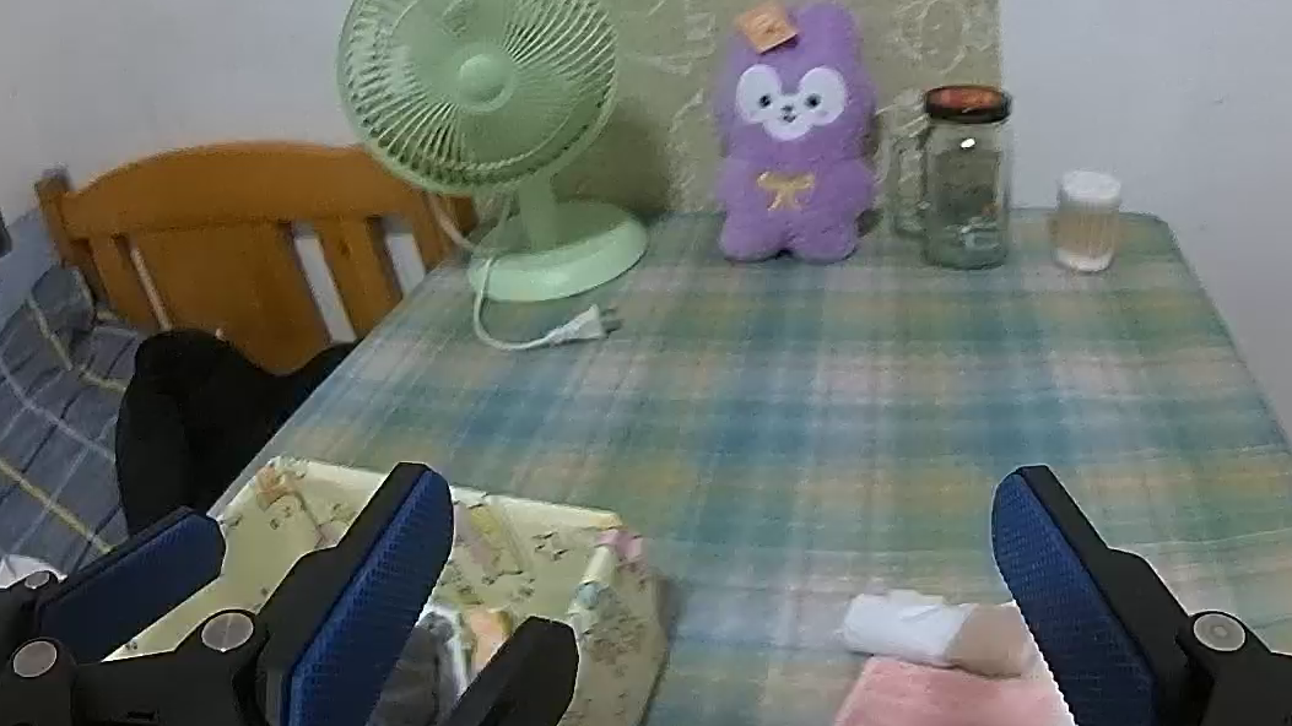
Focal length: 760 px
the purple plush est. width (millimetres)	126
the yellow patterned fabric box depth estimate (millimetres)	301
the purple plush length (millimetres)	217
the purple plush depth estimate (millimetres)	617
